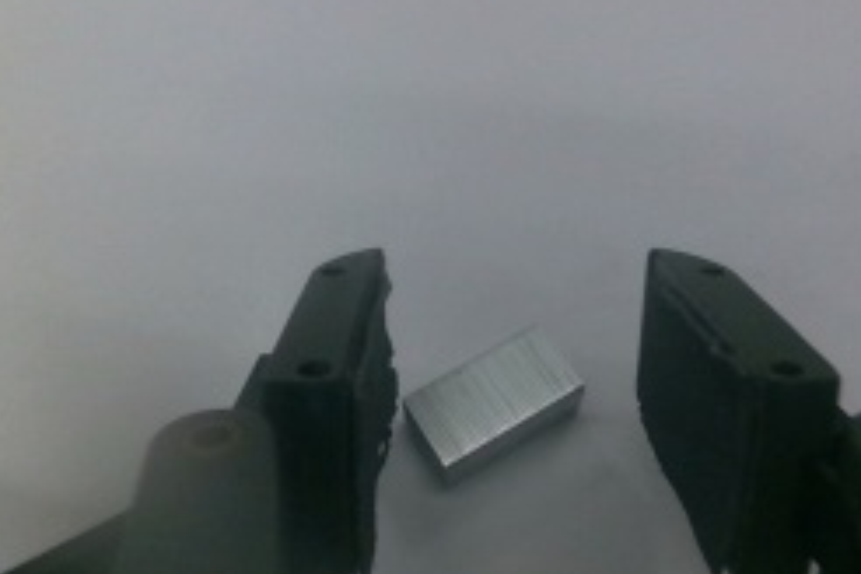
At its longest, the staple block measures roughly 1 inch.
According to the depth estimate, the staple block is 4 inches from the camera.
